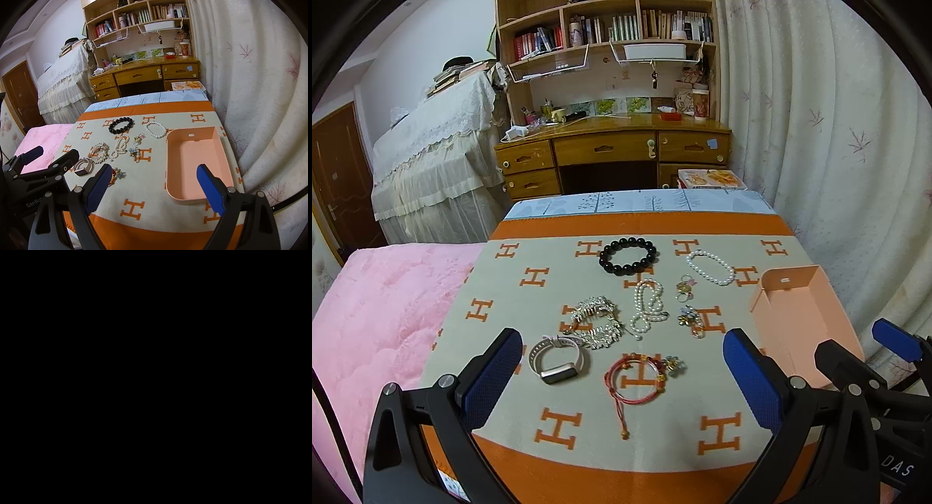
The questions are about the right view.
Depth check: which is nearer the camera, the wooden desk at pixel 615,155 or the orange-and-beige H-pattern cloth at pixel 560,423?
The orange-and-beige H-pattern cloth

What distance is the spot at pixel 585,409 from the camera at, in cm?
22.4 centimeters

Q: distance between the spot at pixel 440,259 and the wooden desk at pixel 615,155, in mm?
867 millimeters

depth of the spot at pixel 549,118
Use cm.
125.5 centimeters

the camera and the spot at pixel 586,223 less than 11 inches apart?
No

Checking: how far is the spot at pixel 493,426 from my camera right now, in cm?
20.3 centimeters

